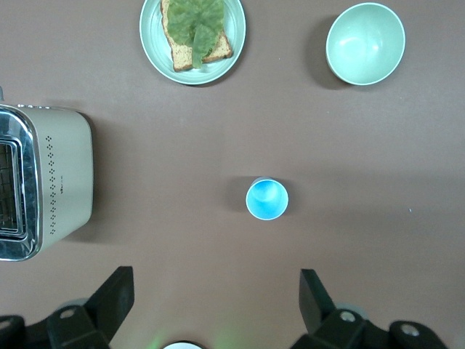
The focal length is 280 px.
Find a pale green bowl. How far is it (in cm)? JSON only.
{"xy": [365, 41], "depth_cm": 52.6}
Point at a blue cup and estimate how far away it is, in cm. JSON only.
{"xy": [267, 199], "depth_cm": 58.8}
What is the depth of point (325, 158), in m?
0.580
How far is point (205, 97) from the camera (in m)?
0.566
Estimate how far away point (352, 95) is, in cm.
55.4
